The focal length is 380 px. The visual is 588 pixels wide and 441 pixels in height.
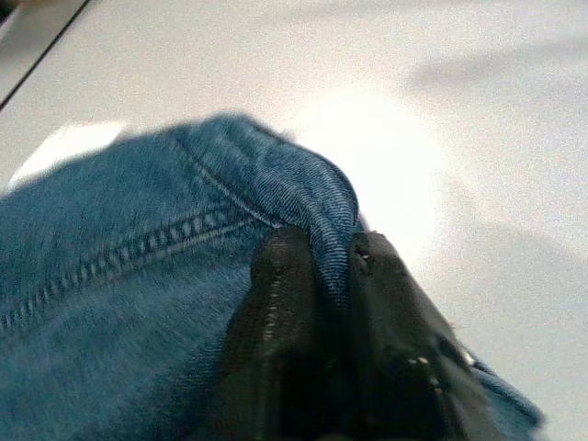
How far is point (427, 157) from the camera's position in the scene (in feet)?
0.512

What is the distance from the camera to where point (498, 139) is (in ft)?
0.482

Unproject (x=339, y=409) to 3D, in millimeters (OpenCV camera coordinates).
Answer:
(8, 35, 69)

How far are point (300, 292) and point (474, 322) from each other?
0.076m

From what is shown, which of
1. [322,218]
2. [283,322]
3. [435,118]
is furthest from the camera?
[435,118]

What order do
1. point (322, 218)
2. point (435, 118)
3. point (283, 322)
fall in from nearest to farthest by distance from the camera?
point (283, 322)
point (322, 218)
point (435, 118)

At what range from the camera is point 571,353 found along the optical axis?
10.2cm

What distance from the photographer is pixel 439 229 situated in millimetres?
137

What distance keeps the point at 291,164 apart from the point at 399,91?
0.306 feet

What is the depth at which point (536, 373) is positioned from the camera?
0.102 m

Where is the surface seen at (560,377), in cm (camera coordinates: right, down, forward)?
(7.0, 4.1, 9.9)

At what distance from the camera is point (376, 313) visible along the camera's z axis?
6.2 centimetres

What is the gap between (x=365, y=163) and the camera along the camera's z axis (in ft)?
0.535

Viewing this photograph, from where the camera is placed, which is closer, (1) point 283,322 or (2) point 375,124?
(1) point 283,322

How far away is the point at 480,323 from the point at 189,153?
0.111 metres

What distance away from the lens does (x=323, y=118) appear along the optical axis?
0.629 ft

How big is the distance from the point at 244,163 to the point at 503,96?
0.370 ft

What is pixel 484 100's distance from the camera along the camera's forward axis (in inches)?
6.25

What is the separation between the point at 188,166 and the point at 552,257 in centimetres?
12.2

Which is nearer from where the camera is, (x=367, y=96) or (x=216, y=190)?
(x=216, y=190)

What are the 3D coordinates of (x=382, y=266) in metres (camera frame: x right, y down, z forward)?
(0.016, 0.009, 0.072)

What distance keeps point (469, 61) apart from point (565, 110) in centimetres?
5.1

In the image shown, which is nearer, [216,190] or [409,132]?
[216,190]
